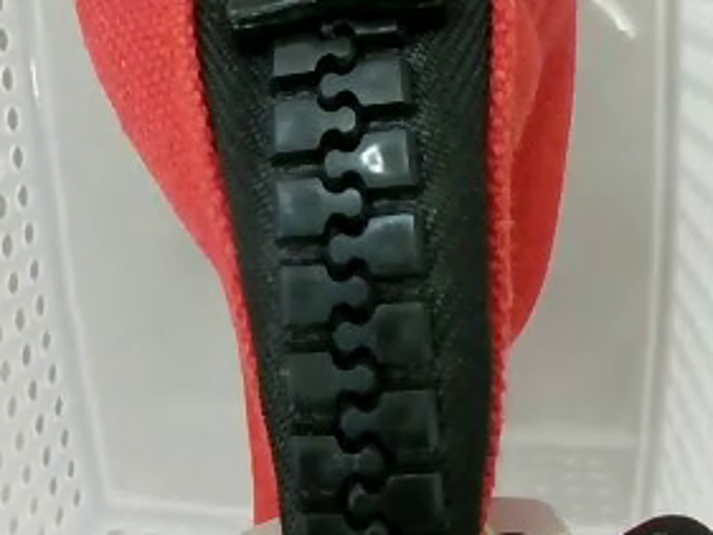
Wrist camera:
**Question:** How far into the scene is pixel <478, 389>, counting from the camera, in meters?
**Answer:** around 0.084 meters

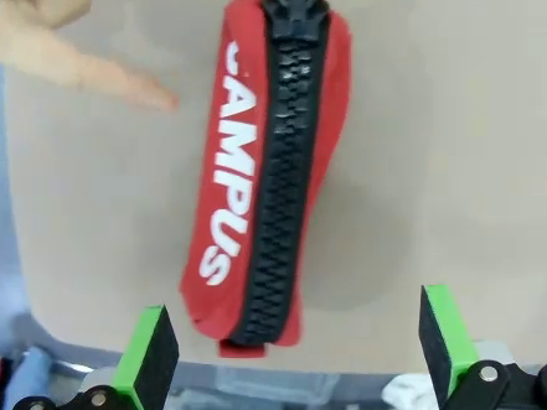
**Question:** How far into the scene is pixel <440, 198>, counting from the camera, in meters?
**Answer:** around 0.309 meters

